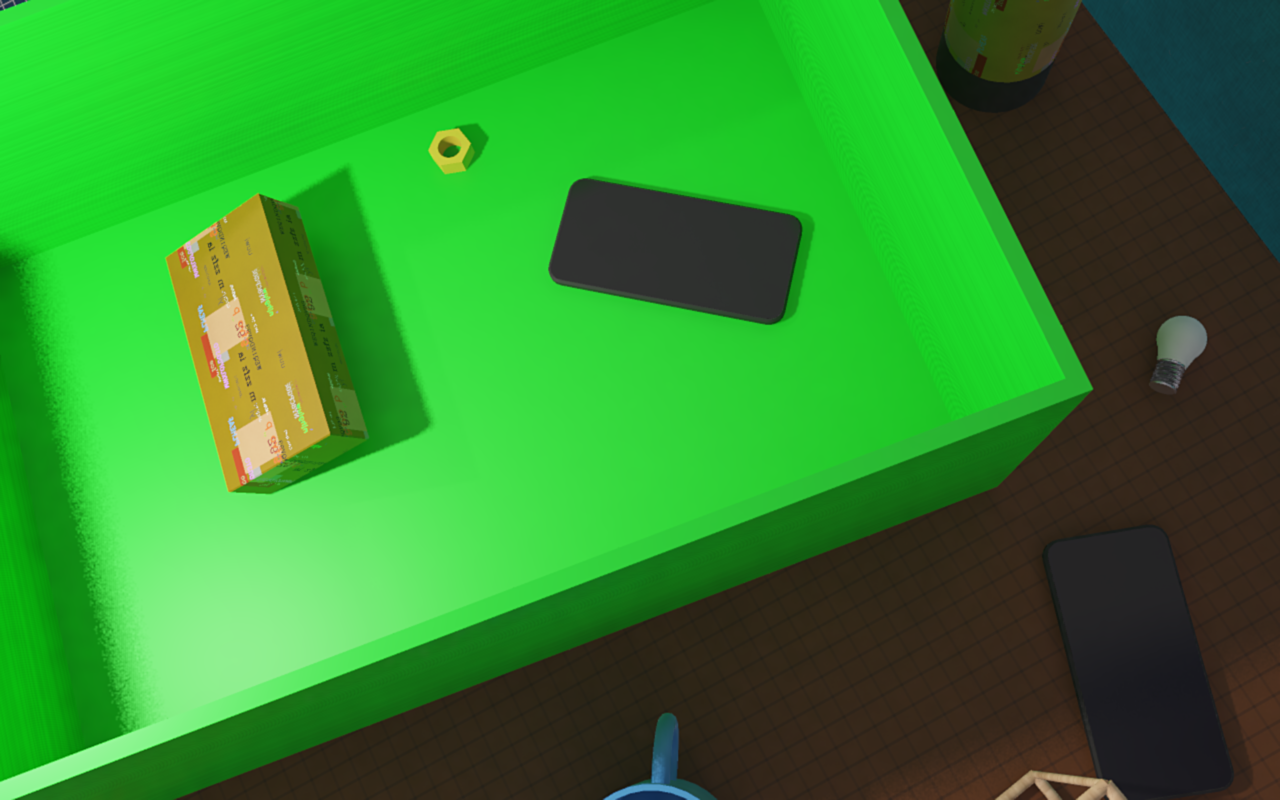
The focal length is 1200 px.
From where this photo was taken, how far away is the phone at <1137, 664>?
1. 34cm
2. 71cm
2.
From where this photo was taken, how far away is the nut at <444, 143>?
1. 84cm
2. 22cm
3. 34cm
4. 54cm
1.
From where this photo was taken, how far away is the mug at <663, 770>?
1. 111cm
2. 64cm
2.
